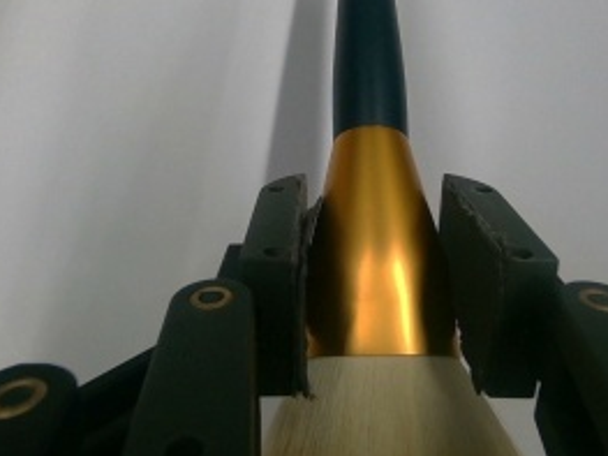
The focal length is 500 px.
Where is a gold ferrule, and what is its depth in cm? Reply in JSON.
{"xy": [380, 306], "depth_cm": 7.3}
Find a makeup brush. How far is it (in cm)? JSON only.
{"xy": [394, 408], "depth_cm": 6.3}
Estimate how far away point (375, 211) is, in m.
0.083
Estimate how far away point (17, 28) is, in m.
0.185
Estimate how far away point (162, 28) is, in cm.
18.4
